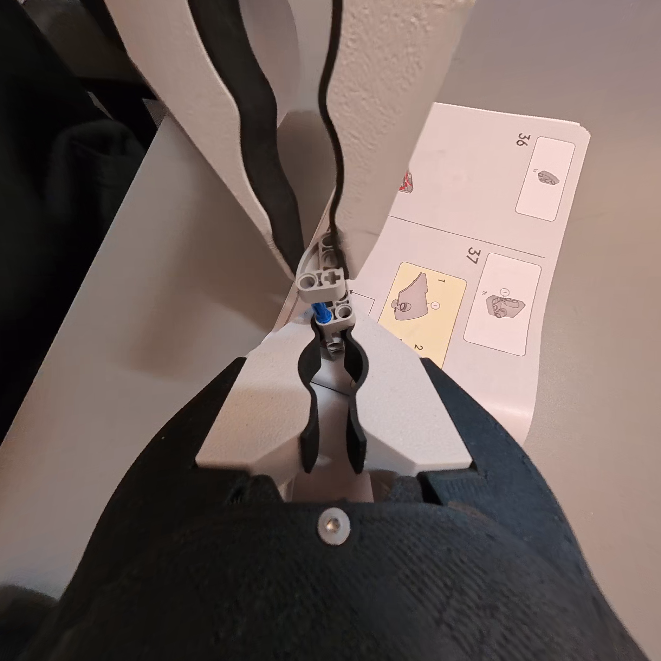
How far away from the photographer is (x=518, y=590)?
43 mm

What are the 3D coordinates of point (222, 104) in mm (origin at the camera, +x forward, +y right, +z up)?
(61, -23, 48)

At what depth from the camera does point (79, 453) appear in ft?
0.505

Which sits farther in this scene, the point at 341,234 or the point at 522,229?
the point at 522,229

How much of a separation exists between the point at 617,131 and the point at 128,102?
46.0 cm

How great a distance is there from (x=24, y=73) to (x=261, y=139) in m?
0.231

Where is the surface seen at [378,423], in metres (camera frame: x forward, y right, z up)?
(0.072, 0.012, -0.024)

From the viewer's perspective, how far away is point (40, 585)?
0.456ft

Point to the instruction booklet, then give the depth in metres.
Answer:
[470, 196], 0.163 metres

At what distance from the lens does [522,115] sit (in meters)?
0.173

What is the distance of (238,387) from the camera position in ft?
0.272

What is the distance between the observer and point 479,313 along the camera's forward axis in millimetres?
145

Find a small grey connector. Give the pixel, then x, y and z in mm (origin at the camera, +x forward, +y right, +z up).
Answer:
(341, 311), at (112, 4, 8)

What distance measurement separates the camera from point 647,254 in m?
0.142

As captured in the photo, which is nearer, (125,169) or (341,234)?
(341,234)

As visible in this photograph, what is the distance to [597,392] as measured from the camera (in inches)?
5.07

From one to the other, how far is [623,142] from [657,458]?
16.8 cm

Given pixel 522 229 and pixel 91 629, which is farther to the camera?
pixel 522 229

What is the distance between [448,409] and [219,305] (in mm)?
138
